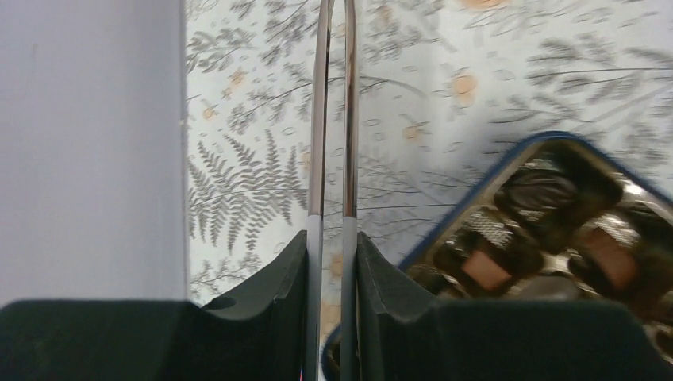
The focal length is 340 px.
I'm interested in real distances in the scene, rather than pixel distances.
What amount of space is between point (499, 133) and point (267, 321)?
19.5 centimetres

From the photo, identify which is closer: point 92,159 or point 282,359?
point 282,359

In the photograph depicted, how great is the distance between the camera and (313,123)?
0.241 m

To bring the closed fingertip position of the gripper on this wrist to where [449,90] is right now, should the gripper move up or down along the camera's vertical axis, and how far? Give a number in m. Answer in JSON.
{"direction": "up", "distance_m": 0.085}

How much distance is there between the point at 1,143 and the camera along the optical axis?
0.720ft

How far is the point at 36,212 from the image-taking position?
239 mm

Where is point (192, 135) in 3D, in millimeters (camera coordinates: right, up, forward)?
(-129, 52, 300)

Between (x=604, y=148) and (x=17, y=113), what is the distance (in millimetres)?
365

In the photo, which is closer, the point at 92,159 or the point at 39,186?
the point at 39,186

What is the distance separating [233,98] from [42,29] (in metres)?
0.133

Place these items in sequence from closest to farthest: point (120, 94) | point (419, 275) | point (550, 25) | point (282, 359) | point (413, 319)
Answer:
point (413, 319), point (282, 359), point (419, 275), point (550, 25), point (120, 94)

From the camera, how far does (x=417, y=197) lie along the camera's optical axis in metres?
0.226

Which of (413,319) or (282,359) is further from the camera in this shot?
(282,359)

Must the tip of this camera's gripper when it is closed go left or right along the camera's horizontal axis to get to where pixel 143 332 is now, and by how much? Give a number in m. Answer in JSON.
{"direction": "left", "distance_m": 0.016}

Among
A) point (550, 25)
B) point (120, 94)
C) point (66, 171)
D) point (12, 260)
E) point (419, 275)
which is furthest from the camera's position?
point (120, 94)

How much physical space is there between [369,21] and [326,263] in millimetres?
172

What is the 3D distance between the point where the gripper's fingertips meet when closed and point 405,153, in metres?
0.102

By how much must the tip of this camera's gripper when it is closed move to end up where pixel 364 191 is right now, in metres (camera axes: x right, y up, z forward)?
(0.021, 0.021, 0.090)

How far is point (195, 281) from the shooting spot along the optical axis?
307 mm

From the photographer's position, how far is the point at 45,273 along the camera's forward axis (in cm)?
24.6

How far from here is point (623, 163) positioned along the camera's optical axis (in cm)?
18.2

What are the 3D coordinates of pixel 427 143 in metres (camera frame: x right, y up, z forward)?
(0.058, 0.033, 0.221)

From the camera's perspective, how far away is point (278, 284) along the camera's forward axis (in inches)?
3.43

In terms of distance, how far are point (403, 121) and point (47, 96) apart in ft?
0.829

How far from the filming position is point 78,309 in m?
0.034

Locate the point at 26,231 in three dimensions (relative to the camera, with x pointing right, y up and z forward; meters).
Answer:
(-0.217, -0.026, 0.234)

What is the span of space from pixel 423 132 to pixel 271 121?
0.117 meters
